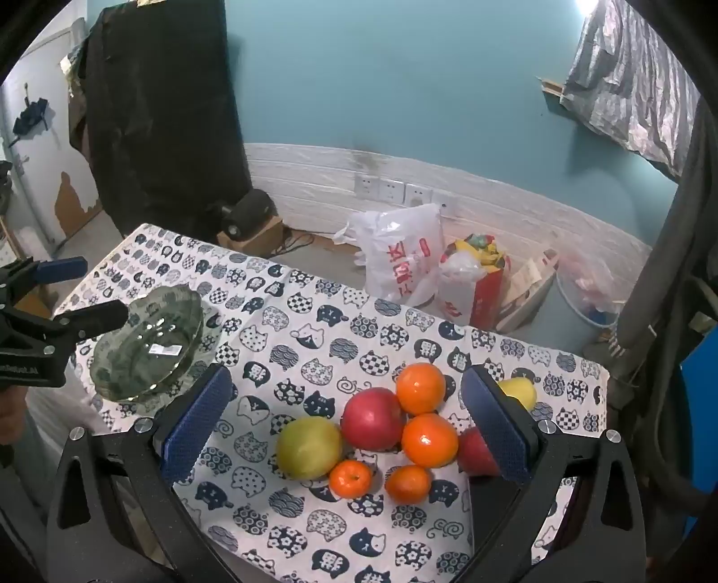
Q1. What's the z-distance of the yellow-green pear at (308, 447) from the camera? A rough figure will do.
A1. 24 centimetres.

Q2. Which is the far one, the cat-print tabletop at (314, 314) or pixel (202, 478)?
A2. The cat-print tabletop at (314, 314).

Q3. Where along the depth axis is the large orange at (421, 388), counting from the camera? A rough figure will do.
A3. 29 centimetres.

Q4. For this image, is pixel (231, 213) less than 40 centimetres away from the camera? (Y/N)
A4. N.

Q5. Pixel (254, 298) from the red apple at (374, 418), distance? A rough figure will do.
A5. 27 centimetres.

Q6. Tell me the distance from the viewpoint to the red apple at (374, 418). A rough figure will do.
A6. 26 centimetres.

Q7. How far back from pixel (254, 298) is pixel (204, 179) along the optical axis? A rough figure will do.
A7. 44 centimetres.

